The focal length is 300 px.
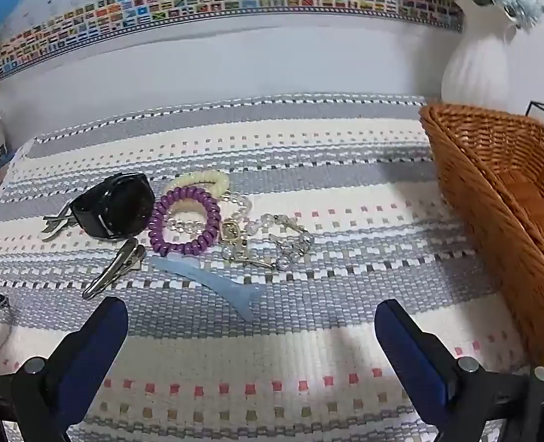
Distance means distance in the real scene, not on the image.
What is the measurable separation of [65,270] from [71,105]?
0.302m

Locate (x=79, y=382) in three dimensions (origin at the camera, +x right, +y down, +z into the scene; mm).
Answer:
(-51, 45, 62)

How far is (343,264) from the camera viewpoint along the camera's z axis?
18.9 cm

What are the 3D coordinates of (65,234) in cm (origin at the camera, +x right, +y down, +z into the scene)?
(-17.8, 1.3, 21.9)

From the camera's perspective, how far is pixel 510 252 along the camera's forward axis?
0.128 metres

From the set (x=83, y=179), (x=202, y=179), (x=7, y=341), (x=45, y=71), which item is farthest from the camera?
(x=45, y=71)

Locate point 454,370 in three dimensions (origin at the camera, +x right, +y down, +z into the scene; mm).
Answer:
(49, 40, 63)

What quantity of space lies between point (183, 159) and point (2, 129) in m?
0.378

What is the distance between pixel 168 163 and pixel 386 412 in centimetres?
28.0

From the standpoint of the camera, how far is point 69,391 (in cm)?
5.6

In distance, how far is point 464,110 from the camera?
0.215 meters

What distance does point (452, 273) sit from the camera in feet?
0.575

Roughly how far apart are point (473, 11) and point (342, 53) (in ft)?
0.607

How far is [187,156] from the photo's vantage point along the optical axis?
0.296 metres

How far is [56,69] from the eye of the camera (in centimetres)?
31.4

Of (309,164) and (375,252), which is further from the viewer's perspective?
(309,164)

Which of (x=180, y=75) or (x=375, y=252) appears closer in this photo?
(x=375, y=252)

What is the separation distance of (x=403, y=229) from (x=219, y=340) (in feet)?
0.484

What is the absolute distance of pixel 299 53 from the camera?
34.4 centimetres

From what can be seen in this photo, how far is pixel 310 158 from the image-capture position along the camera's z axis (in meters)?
0.282

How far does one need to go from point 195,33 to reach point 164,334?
34.0cm

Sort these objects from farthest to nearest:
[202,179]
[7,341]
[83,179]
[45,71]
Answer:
[45,71] > [83,179] > [202,179] > [7,341]

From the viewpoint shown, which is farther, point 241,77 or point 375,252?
point 241,77
